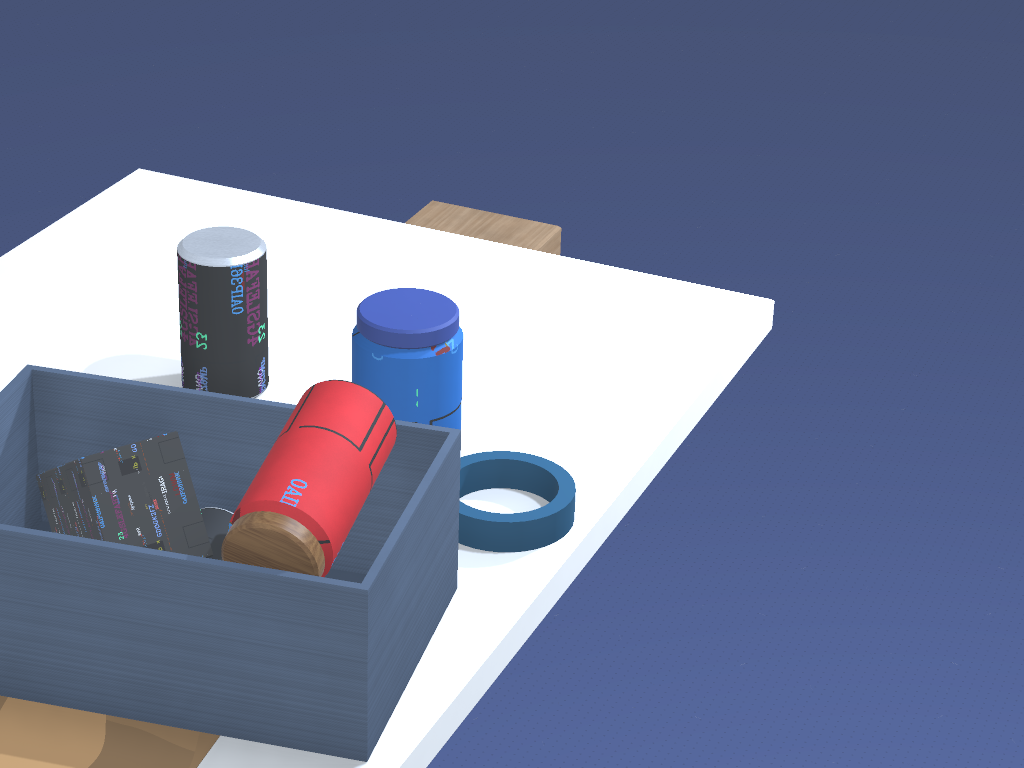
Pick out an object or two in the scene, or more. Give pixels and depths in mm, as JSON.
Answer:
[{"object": "jar", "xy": [411, 354], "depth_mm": 1654}]

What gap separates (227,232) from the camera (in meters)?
1.782

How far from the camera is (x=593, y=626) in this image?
3074mm

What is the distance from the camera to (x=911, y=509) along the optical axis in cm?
336.7

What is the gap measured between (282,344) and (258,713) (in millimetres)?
533

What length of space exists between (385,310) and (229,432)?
170 millimetres

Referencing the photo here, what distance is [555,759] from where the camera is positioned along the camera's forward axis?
110.90 inches

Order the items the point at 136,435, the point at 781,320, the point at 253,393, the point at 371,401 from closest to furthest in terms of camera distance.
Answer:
the point at 371,401, the point at 136,435, the point at 253,393, the point at 781,320

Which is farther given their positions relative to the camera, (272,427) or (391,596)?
(272,427)

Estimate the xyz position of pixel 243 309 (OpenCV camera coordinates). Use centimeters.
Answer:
(-19.9, -5.5, 176.1)

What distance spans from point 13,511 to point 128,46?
11.533 feet

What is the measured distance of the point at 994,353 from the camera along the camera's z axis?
3.818 m

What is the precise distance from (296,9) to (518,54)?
54.7cm

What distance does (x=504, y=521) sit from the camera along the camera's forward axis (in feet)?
5.286

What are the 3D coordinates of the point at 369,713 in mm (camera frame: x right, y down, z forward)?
(-84, 193, 1394)

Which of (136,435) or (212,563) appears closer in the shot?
(212,563)

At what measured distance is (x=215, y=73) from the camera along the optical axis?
4848 mm

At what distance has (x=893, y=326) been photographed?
12.778ft
